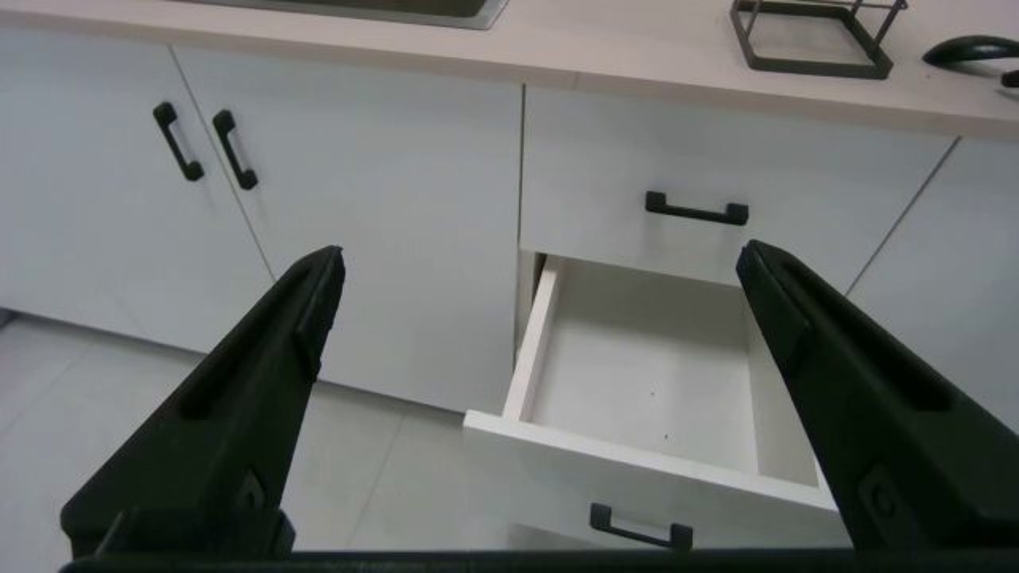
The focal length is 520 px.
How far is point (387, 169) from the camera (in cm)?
58.9
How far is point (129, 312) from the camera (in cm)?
96.9
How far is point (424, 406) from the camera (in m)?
1.046
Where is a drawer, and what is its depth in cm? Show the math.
Pixel: (825, 180)
Edge pixels: (524, 172), (898, 217)
Size in the image = √((898 - 524)² + (217 - 172)²) = 377 px
Real size ≈ 36.9 cm
Distance from the camera = focal length · real size / size in the image = 520 · 36.9 / 377 = 50.9 cm
